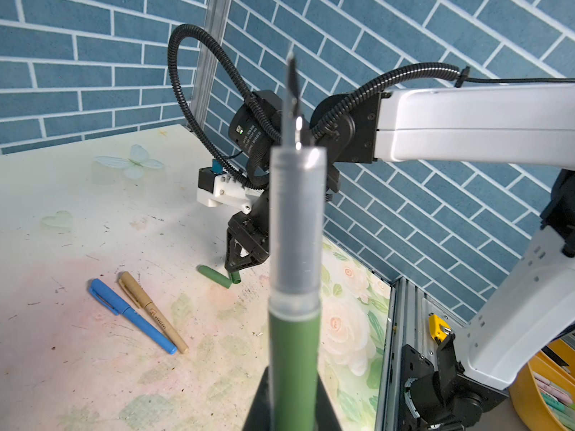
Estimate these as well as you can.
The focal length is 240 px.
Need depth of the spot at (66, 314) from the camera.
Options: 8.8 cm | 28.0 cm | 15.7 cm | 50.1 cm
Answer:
28.0 cm
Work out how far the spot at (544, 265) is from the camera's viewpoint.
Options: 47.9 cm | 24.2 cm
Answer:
24.2 cm
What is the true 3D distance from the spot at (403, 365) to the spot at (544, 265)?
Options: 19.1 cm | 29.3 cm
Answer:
29.3 cm
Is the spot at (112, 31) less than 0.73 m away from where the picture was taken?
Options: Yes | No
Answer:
Yes
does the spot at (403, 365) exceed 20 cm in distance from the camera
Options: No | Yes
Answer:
Yes
